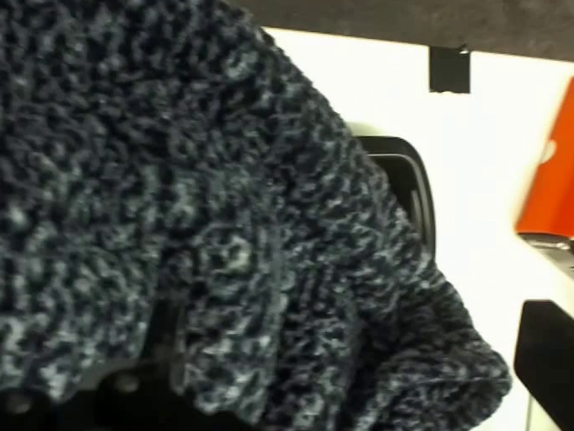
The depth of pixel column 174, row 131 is 279 millimeters.
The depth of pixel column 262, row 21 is 1330 millimeters.
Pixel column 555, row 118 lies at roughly 586 millimeters from the camera.
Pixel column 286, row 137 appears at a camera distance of 323 millimeters.
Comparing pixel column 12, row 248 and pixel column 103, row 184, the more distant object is pixel column 103, row 184.
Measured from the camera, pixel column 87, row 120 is 270 millimeters away.
